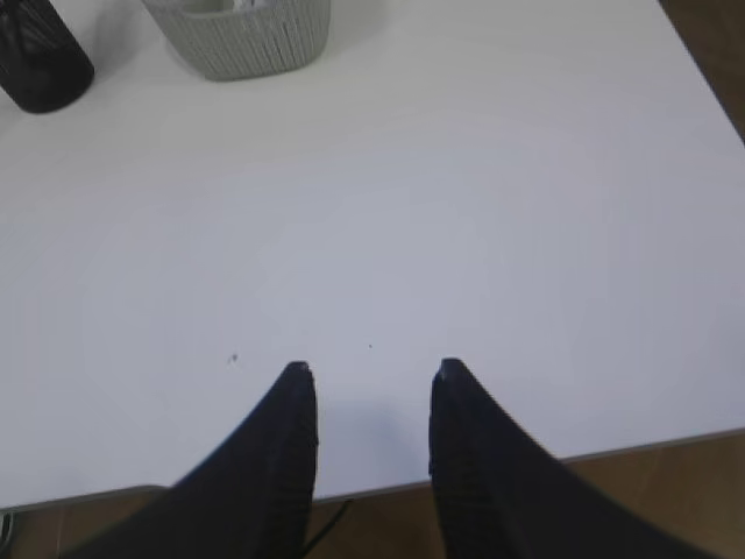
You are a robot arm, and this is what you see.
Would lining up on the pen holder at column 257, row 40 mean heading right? No.
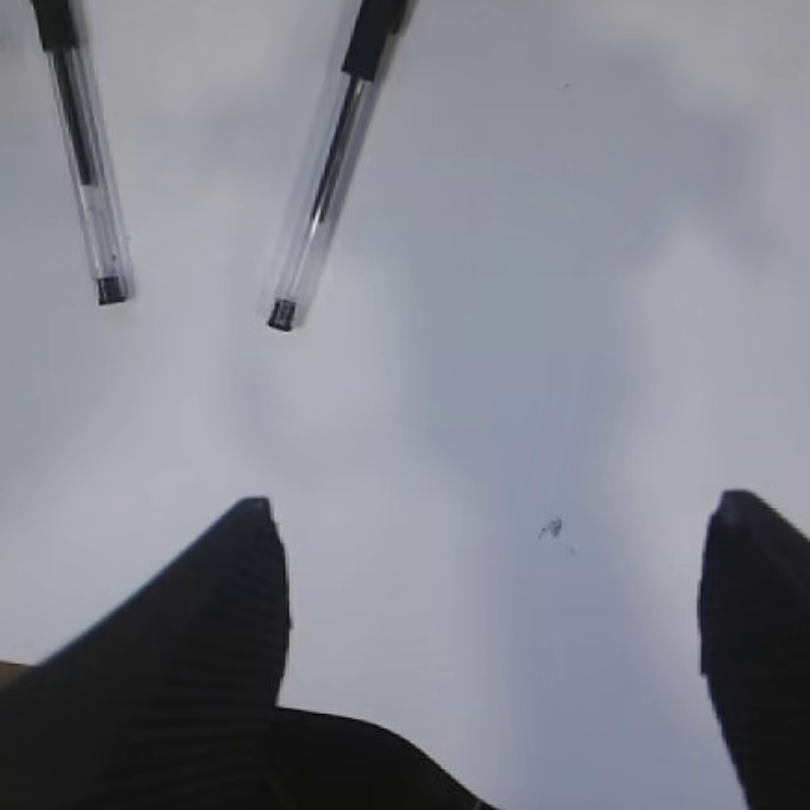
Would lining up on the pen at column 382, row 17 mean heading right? No.
